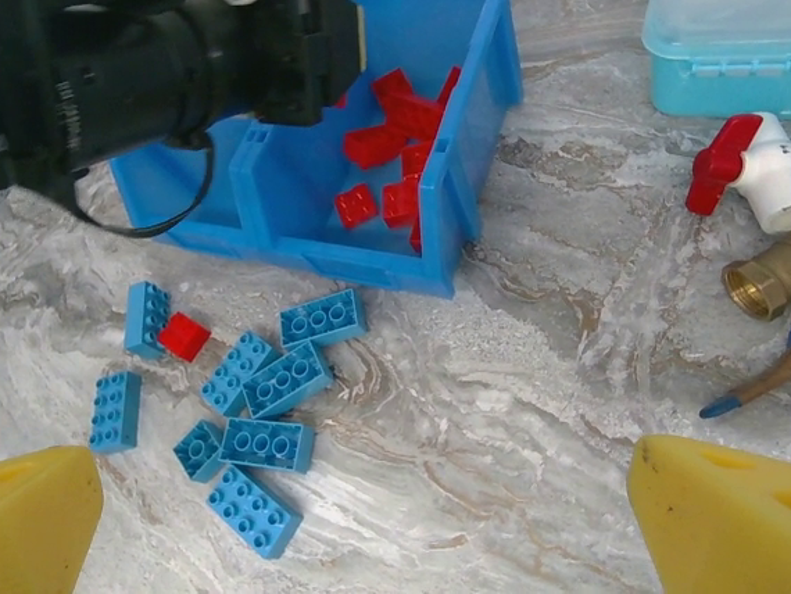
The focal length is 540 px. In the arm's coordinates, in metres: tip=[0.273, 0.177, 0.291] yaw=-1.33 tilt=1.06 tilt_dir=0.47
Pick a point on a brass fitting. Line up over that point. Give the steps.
Brass fitting: pixel (762, 285)
Going straight down, the gripper lands at: (547, 561)
Gap right in the image ≈ 0.147 m
Gap up in the image ≈ 0.130 m
Image right, in the arm's axes = (cos(yaw), sin(yaw)) = (cos(-1.33), sin(-1.33)) = (0.238, -0.971)
Image up, in the arm's axes = (-sin(yaw), cos(yaw)) = (0.971, 0.238)
Move = gap right × image right + gap up × image up = 0.147 × (0.238, -0.971) + 0.130 × (0.971, 0.238) = (0.161, -0.112) m
New position = tip + move = (0.273, 0.177) + (0.161, -0.112) = (0.434, 0.065) m
Distance to move = √(0.161² + (-0.112)²) = 0.196 m
Lined up to begin with (within 0.02 m)? 0.196 ≥ 0.02, so no
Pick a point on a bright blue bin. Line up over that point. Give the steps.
Bright blue bin: pixel (437, 18)
Going straight down, the gripper lands at: (547, 561)
Gap right in the image ≈ -0.001 m
Gap up in the image ≈ 0.389 m
Image right, in the arm's axes = (cos(yaw), sin(yaw)) = (cos(-1.33), sin(-1.33)) = (0.238, -0.971)
Image up, in the arm's axes = (-sin(yaw), cos(yaw)) = (0.971, 0.238)
Move = gap right × image right + gap up × image up = -0.001 × (0.238, -0.971) + 0.389 × (0.971, 0.238) = (0.377, 0.094) m
New position = tip + move = (0.273, 0.177) + (0.377, 0.094) = (0.650, 0.271) m
Distance to move = √(0.377² + 0.094²) = 0.389 m
Lined up to begin with (within 0.02 m)? 0.389 ≥ 0.02, so no
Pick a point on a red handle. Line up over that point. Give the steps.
Red handle: pixel (719, 163)
Going straight down, the gripper lands at: (547, 561)
Gap right in the image ≈ 0.150 m
Gap up in the image ≈ 0.208 m
Image right, in the arm's axes = (cos(yaw), sin(yaw)) = (cos(-1.33), sin(-1.33)) = (0.238, -0.971)
Image up, in the arm's axes = (-sin(yaw), cos(yaw)) = (0.971, 0.238)
Move = gap right × image right + gap up × image up = 0.150 × (0.238, -0.971) + 0.208 × (0.971, 0.238) = (0.238, -0.096) m
New position = tip + move = (0.273, 0.177) + (0.238, -0.096) = (0.511, 0.081) m
Distance to move = √(0.238² + (-0.096)²) = 0.257 m
Lined up to begin with (within 0.02 m)? 0.257 ≥ 0.02, so no
